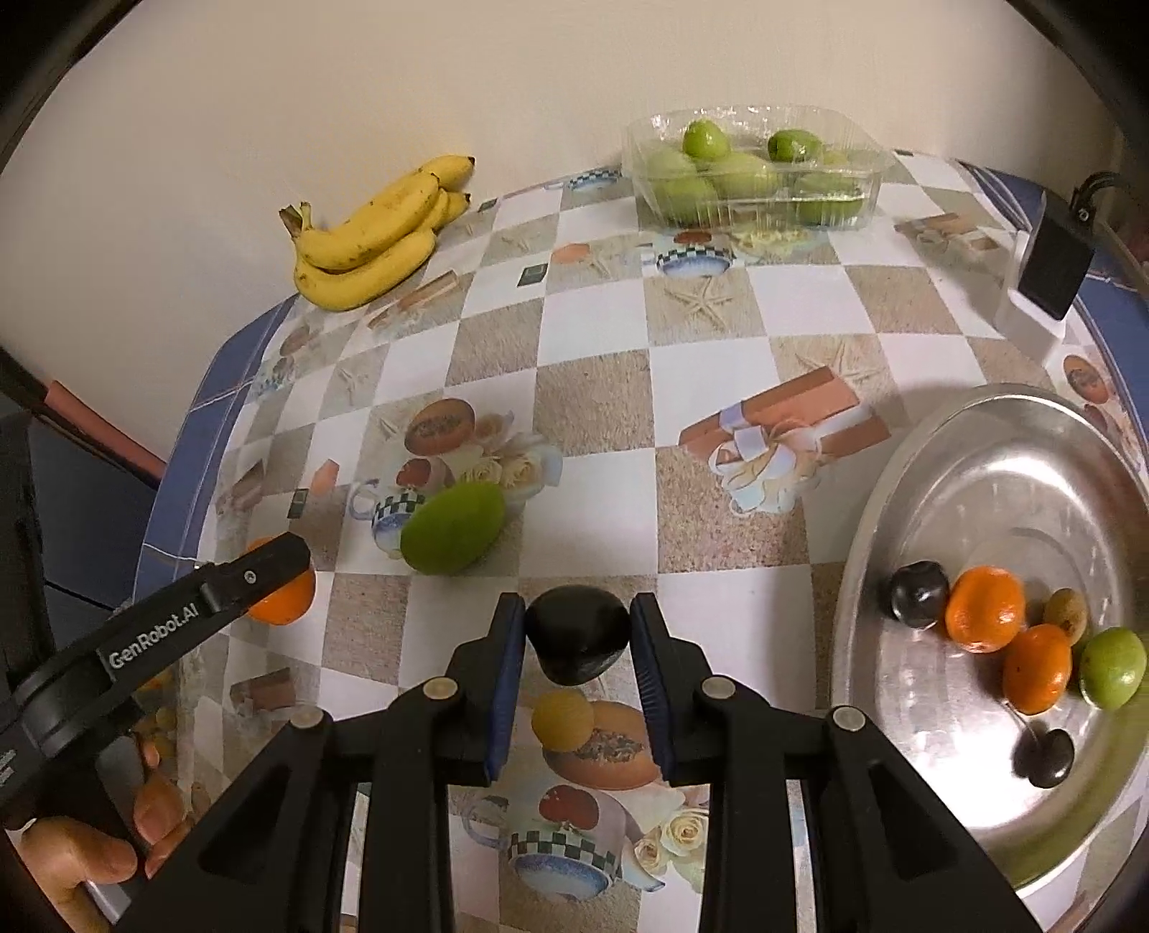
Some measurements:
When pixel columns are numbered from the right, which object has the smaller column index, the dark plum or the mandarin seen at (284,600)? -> the dark plum
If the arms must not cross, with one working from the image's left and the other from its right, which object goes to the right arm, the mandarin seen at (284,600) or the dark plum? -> the dark plum
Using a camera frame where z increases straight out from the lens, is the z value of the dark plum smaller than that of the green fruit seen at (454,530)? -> yes
